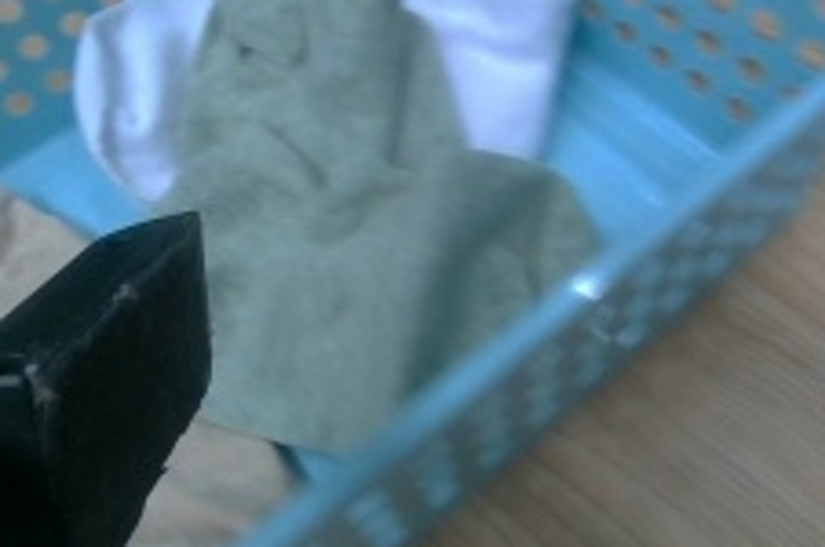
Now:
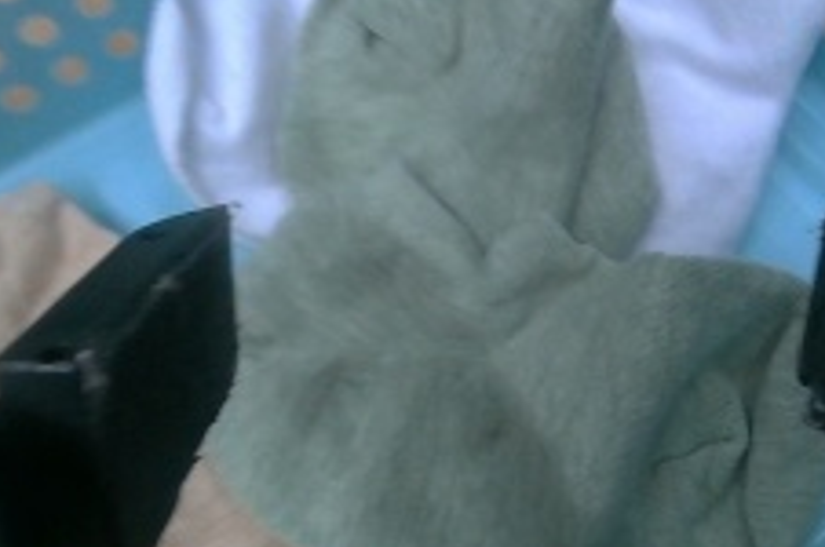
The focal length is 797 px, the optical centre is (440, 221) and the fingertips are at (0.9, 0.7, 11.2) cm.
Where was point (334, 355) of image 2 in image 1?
[217, 265]
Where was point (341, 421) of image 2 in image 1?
[226, 314]
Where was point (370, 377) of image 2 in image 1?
[246, 278]
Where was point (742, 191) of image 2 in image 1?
[529, 130]
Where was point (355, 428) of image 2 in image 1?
[237, 318]
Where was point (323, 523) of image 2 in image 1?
[216, 390]
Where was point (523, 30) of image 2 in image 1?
[338, 20]
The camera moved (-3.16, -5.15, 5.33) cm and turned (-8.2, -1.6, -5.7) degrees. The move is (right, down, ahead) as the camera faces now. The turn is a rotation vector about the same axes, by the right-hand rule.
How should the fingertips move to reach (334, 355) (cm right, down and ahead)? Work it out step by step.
In image 1: (217, 265)
Lens distortion: small
Without the rotation = (217, 265) rotated by (8.2, 1.6, 5.7) degrees = (242, 130)
Parallax in y = 130 − 355 = -225 px
Pixels from centre = 130 − 221 = -91 px
Depth = (focal length × move down − pixels from centre × move ahead) / parallax = (797 × (-5.15) − (-91) × 5.33) / (-225) = (-4104.55 − (-485.03)) / (-225) = -3619.52 / (-225) = 16.1 cm
Right of the camera = (x − centre x) × depth / focal length = (334 − 440) × 16.1 / 797 = -2.1 cm
Down from the camera = (y − centre y) × depth / focal length = (355 − 221) × 16.1 / 797 = 2.7 cm
Offset = (right, down, depth) − fingertips = (-2.1, 2.7, 16.1) − (0.9, 0.7, 11.2) = (-3.0, 2.0, 4.9) cm
Between the fingers? no
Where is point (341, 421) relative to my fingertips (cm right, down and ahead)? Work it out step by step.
In image 1: (226, 314)
Lens distortion: small
Without the rotation = (226, 314) rotated by (8.2, 1.6, 5.7) degrees = (248, 179)
Parallax in y = 179 − 421 = -242 px
Pixels from centre = 179 − 221 = -42 px
Depth = (focal length × move down − pixels from centre × move ahead) / parallax = (797 × (-5.15) − (-42) × 5.33) / (-242) = (-4104.55 − (-223.86)) / (-242) = -3880.69 / (-242) = 16.0 cm
Right of the camera = (x − centre x) × depth / focal length = (341 − 440) × 16.0 / 797 = -2.0 cm
Down from the camera = (y − centre y) × depth / focal length = (421 − 221) × 16.0 / 797 = 4.0 cm
Offset = (right, down, depth) − fingertips = (-2.0, 4.0, 16.0) − (0.9, 0.7, 11.2) = (-2.9, 3.3, 4.8) cm
Between the fingers? no
